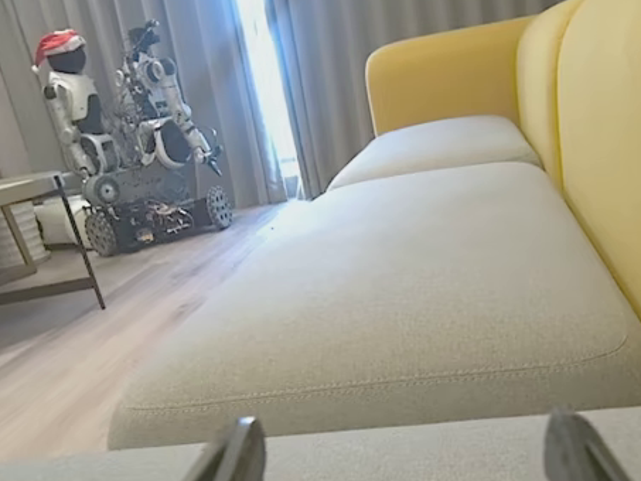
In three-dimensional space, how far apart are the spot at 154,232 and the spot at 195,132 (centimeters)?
52.3 centimeters.
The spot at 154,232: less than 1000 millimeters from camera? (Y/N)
N.
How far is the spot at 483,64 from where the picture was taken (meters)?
2.822 meters.
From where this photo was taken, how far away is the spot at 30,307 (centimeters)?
272.3 centimeters.
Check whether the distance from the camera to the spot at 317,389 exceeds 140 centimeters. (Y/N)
N.
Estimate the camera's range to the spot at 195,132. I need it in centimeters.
360.3 centimeters.
